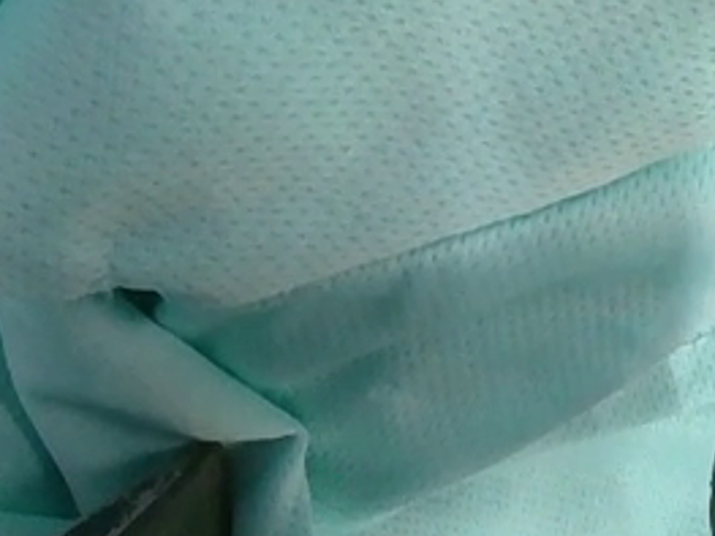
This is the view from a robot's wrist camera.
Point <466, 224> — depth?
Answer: approximately 12.4 cm
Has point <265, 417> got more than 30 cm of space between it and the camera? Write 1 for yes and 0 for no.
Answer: 0
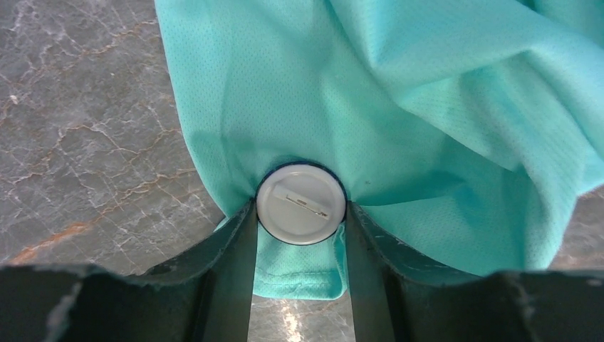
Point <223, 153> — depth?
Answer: approximately 13.7 cm
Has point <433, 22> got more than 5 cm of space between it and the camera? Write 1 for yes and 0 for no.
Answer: 1
